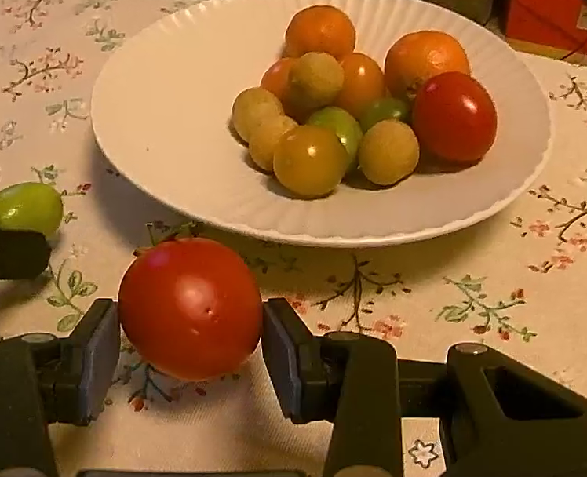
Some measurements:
What depth does the camera see the surface at (x=546, y=313) at?
Answer: 8 inches.
For the surface at (x=455, y=61) and the surface at (x=563, y=381), which is farther from the camera?
Answer: The surface at (x=455, y=61).
Is the surface at (x=87, y=32) nearer to the point the photo was taken from than the surface at (x=562, y=297)? (yes/no)
Answer: No.
